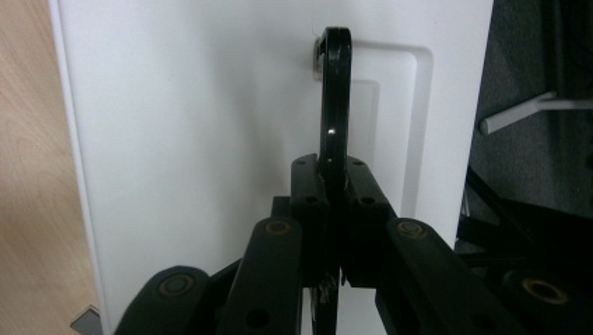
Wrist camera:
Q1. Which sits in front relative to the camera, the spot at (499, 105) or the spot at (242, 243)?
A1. the spot at (242, 243)

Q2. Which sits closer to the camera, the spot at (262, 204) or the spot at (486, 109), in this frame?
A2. the spot at (262, 204)

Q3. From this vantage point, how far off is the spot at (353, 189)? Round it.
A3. 0.09 m

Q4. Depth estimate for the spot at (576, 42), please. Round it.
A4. 1.43 m

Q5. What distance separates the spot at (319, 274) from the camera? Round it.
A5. 0.08 m

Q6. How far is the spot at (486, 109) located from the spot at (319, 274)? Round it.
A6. 1.48 m

